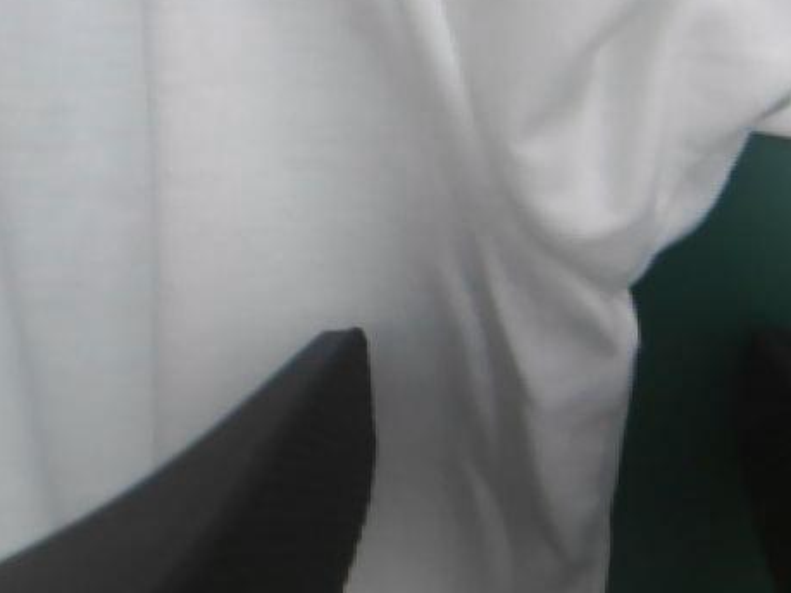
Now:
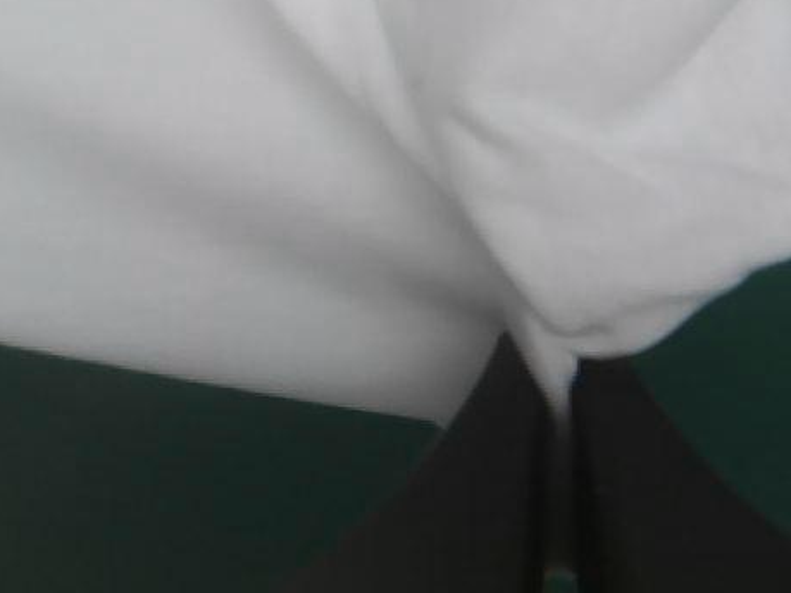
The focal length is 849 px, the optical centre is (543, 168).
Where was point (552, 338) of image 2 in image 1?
moved
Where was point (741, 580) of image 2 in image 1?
on the gripper
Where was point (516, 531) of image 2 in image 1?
on the gripper
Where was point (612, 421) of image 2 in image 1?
on the gripper
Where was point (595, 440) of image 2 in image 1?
on the gripper
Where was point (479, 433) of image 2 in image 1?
on the gripper
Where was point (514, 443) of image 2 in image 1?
on the gripper
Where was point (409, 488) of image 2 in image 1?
on the gripper
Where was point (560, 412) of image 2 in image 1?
on the gripper
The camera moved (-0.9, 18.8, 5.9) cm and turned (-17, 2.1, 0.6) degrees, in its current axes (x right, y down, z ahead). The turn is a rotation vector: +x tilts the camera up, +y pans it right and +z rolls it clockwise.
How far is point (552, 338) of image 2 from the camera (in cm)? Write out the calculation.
In image 1: it moved, so can't triangulate
Depth ≈ 11.3 cm
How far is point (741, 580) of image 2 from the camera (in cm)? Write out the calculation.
In image 1: it moves with the camera, so can't triangulate
Depth ≈ 6.4 cm
